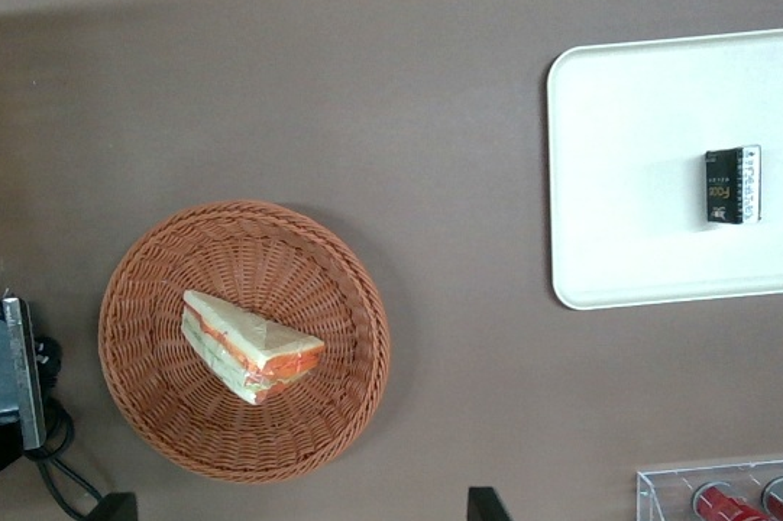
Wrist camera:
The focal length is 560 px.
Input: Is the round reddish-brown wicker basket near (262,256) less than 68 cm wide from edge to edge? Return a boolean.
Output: True
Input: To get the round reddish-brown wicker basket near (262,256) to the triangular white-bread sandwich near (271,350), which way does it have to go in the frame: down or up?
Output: Down.
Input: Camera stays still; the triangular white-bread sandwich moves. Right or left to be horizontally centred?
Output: Right.
